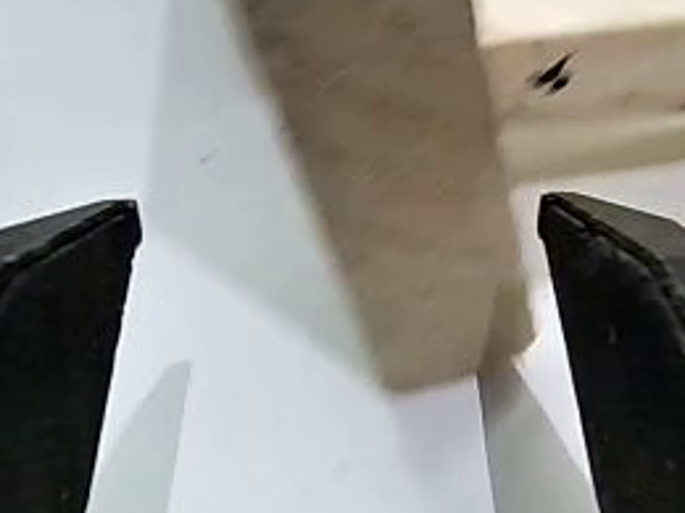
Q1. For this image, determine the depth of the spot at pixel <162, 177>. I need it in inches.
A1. ~6.8 inches

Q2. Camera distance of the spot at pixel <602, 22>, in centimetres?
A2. ~12.9 centimetres

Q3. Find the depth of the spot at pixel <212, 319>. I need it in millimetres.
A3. ~140 millimetres

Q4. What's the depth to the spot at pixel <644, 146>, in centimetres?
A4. ~14.6 centimetres

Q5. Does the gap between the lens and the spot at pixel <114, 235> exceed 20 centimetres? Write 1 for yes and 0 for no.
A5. 0

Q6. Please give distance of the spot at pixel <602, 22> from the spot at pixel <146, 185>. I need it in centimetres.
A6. ~9.9 centimetres

